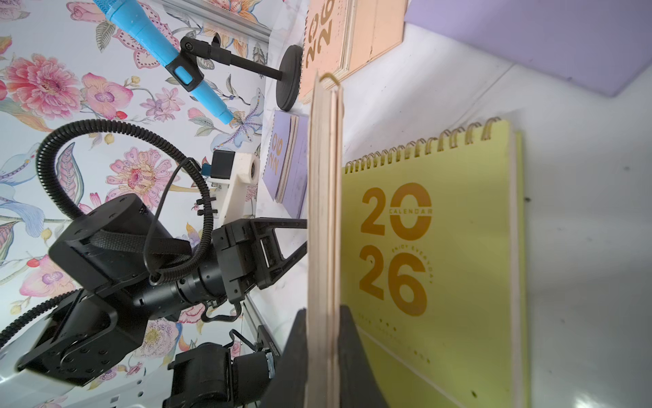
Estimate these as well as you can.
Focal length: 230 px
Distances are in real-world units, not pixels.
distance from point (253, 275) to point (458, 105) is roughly 214mm
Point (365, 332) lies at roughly 178mm from the camera.
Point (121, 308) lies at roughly 202mm from the camera.
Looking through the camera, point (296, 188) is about 368mm away.
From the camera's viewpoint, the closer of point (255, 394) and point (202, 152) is point (255, 394).
